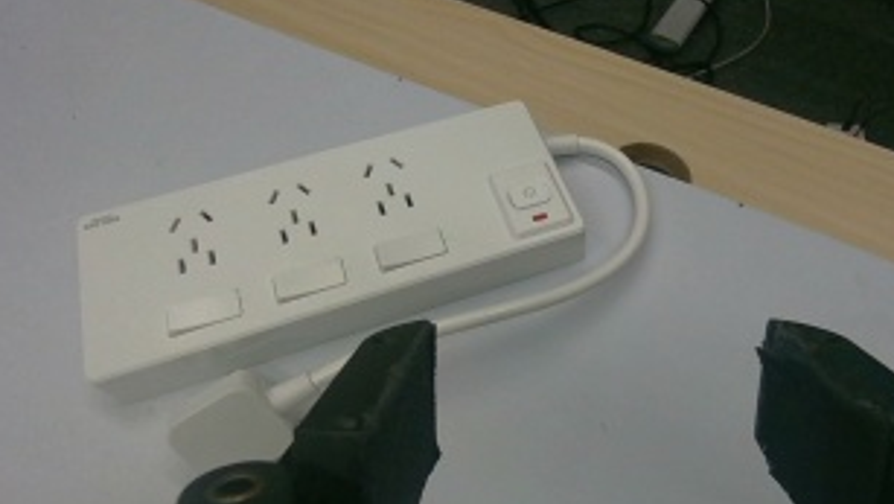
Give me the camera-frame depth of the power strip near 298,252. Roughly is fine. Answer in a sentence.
The power strip near 298,252 lies at roughly 0.27 meters from the camera.
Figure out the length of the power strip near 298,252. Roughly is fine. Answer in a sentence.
The maximum extent of the power strip near 298,252 is roughly 0.21 meters.
